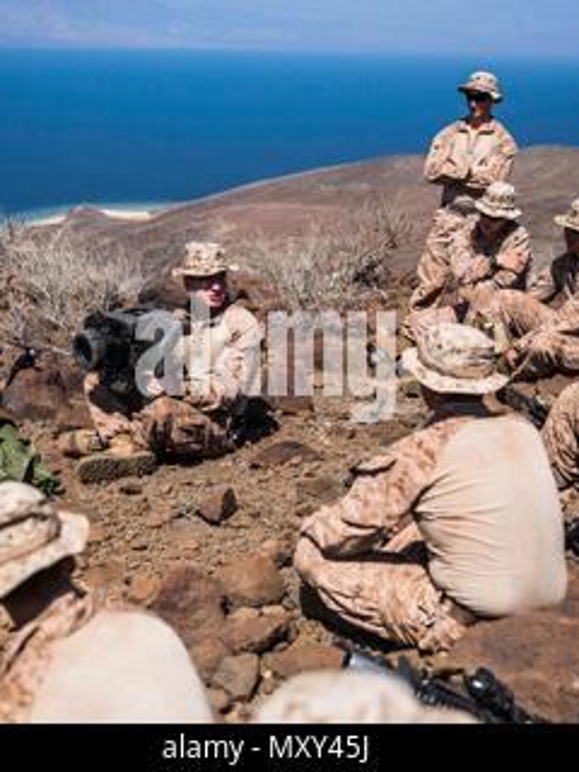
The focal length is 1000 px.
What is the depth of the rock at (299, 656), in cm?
434.6
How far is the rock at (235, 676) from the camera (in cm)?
421.9
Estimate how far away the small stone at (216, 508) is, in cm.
581.6
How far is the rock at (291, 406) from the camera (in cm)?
760.2
